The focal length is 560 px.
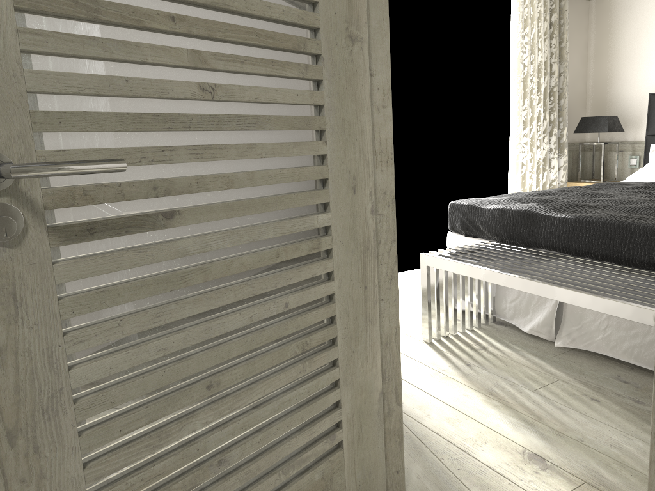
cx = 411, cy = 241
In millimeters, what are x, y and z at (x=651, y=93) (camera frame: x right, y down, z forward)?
(2449, -1505, 5695)

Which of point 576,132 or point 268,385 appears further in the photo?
point 576,132

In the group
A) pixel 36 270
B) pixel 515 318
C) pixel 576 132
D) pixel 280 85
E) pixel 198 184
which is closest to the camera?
pixel 36 270

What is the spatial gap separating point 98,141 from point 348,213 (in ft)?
2.36

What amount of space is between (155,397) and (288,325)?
372 mm

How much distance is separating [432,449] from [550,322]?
1378 mm

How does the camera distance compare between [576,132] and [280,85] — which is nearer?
[280,85]

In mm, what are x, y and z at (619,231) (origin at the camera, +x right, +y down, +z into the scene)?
(1120, -55, 3007)

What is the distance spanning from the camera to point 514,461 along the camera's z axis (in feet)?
7.17

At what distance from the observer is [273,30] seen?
137 centimetres

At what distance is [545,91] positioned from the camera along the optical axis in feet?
19.1

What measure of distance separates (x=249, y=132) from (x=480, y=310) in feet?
8.56

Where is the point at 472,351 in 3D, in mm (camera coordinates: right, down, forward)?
(361, 651, 3308)

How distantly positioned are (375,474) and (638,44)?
5.48m

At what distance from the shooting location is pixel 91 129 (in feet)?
3.31

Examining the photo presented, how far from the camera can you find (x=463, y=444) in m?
2.32

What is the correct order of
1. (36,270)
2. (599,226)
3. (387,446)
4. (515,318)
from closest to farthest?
(36,270)
(387,446)
(599,226)
(515,318)

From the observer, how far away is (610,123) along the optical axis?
576 centimetres

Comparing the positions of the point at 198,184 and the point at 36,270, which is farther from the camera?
the point at 198,184

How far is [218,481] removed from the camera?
1.33 metres

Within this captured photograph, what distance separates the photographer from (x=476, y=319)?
3.70 metres

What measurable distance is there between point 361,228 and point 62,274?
845mm

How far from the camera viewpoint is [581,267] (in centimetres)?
297
